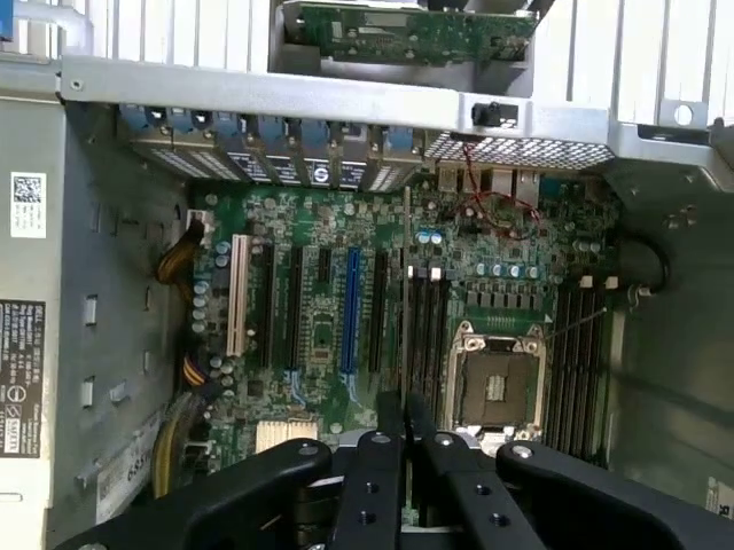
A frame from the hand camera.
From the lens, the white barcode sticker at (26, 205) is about 0.180 meters away.
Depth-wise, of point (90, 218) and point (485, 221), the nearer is point (90, 218).
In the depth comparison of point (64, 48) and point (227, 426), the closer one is point (64, 48).
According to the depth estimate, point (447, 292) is 0.343 meters from the camera.
